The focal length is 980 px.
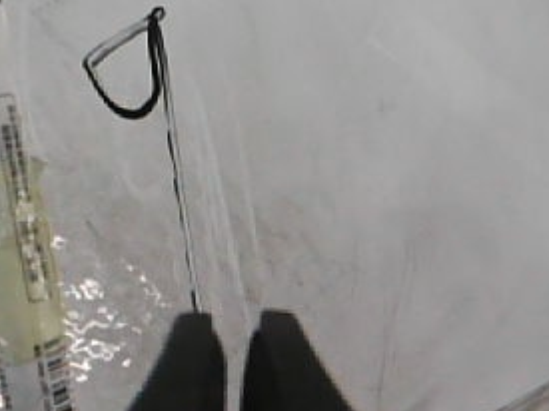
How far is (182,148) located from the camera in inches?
11.61

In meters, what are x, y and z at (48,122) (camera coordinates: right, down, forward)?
(-0.058, -0.021, 0.252)

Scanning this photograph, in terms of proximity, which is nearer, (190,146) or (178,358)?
(178,358)

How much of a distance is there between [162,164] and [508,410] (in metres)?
0.234

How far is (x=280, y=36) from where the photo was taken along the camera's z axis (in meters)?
0.348

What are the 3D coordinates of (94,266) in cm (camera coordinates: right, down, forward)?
(-4.7, 1.6, 25.9)

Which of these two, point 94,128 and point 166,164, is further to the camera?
point 166,164

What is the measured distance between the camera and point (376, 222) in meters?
0.382

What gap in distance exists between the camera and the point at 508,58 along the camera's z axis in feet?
1.732

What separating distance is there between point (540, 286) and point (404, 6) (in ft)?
0.537

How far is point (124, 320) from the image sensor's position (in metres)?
0.266

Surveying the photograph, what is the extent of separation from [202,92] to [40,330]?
0.118m

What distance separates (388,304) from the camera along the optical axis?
1.248 feet

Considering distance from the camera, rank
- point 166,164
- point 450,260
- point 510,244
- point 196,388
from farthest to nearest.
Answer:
point 510,244 → point 450,260 → point 166,164 → point 196,388

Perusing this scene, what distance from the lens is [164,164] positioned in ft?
0.943

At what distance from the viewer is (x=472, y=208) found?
0.456 meters

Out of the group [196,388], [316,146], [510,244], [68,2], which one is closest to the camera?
[196,388]

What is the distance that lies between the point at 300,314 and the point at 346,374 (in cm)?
3.2

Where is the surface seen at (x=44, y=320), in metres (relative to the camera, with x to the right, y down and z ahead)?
(-0.048, 0.024, 0.210)

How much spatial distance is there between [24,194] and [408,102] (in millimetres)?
245

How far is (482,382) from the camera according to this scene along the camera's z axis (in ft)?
1.426

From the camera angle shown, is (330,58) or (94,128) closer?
(94,128)

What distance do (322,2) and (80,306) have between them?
0.175 m
